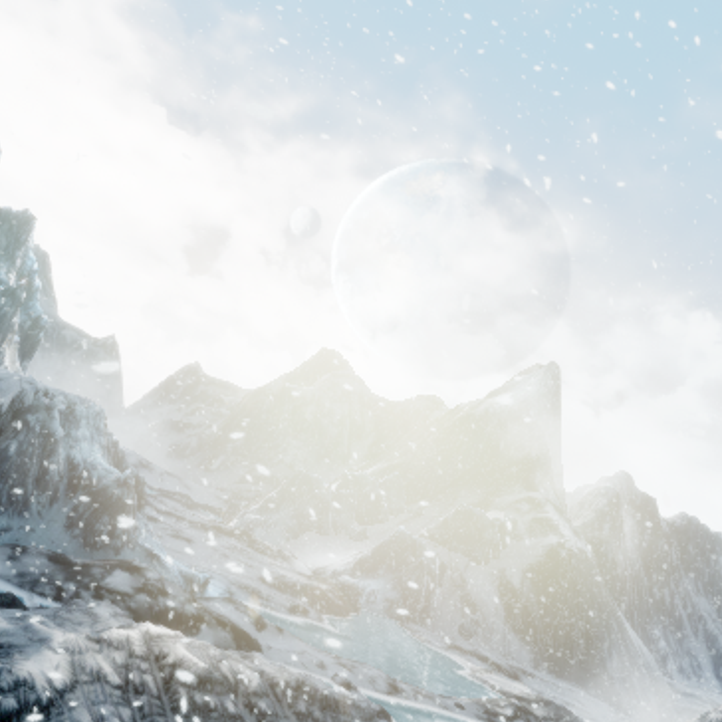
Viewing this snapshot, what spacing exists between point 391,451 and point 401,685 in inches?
2141

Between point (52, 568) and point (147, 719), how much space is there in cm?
968

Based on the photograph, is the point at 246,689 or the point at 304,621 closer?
the point at 246,689

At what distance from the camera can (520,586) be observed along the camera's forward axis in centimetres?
5229

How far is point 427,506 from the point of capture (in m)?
67.8

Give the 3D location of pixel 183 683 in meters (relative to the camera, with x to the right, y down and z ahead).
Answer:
(-3.23, 5.82, 11.43)

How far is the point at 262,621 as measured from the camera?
22.7m

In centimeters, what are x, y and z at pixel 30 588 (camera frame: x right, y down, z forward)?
(-884, 605, 1667)

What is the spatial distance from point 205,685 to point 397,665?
2092 cm

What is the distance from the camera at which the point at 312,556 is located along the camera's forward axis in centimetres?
5300

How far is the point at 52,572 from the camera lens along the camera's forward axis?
1799 cm

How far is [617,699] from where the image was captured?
47.2 metres

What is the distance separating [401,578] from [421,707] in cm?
2520

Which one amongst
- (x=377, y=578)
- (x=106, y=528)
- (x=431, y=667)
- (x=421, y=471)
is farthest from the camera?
(x=421, y=471)

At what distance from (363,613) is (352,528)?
19.0 metres

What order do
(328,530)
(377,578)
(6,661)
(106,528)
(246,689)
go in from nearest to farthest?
(6,661)
(246,689)
(106,528)
(377,578)
(328,530)

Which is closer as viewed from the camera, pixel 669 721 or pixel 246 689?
pixel 246 689

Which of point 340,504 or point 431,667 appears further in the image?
point 340,504

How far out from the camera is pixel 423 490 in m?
70.5

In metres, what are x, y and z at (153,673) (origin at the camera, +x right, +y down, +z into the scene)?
(-3.76, 5.62, 11.36)

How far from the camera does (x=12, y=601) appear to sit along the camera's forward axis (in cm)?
1459

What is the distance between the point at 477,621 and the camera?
47822mm

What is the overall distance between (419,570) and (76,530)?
104ft
